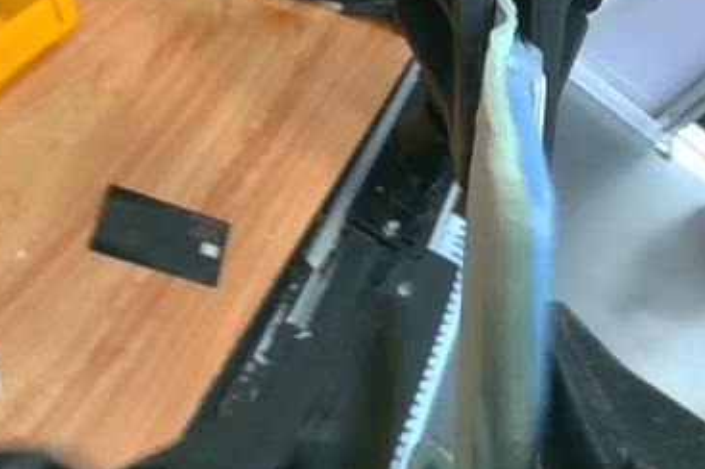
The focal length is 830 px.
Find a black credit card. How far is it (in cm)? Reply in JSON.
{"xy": [162, 235], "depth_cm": 55.1}
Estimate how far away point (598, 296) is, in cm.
76.8
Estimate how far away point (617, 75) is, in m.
0.961
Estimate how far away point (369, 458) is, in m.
0.101
